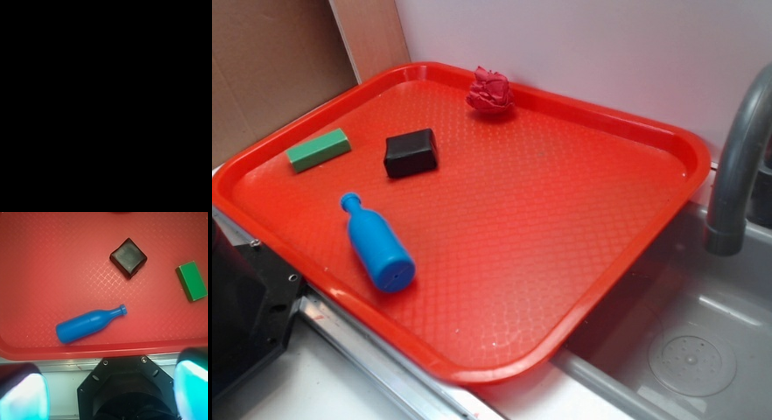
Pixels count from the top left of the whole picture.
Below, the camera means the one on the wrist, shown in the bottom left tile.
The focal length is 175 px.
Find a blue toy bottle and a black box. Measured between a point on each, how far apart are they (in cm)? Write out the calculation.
Blue toy bottle: pixel (89, 325), depth ~ 27.1 cm
Black box: pixel (128, 258), depth ~ 28.8 cm
Offset across the image ~ 12.6 cm
Depth offset = 28.8 - 27.1 = 1.7 cm
Distance = sqrt(offset across the image**2 + depth offset**2) = sqrt(12.6**2 + 1.7**2) = 12.7 cm
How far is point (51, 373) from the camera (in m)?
0.296
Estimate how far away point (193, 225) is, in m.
0.310
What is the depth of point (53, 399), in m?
0.294
